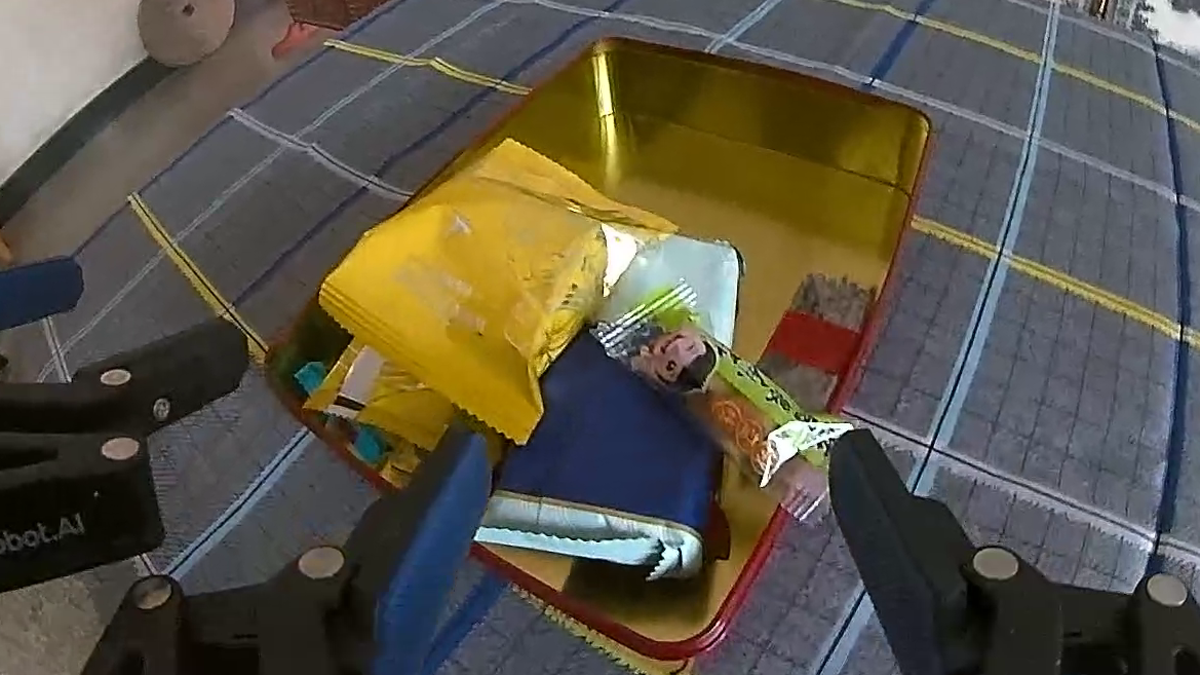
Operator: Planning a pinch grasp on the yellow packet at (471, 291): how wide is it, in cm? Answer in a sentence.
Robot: The span of the yellow packet at (471, 291) from edge to edge is 6.2 cm.
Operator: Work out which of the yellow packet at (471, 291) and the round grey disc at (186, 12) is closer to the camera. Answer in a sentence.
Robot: Checking the yellow packet at (471, 291) against the round grey disc at (186, 12), the one with less depth is the yellow packet.
